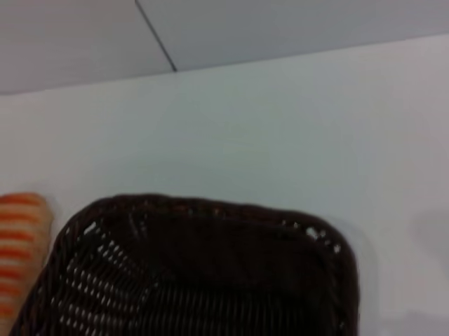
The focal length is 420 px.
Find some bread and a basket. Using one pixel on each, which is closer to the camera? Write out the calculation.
Bread: pixel (25, 213), depth ≈ 38.2 cm
Basket: pixel (156, 265), depth ≈ 33.0 cm
Depths: 33.0 < 38.2
Closer: basket
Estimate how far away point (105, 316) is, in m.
0.31
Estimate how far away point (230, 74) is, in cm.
44.4
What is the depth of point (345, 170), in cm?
35.2
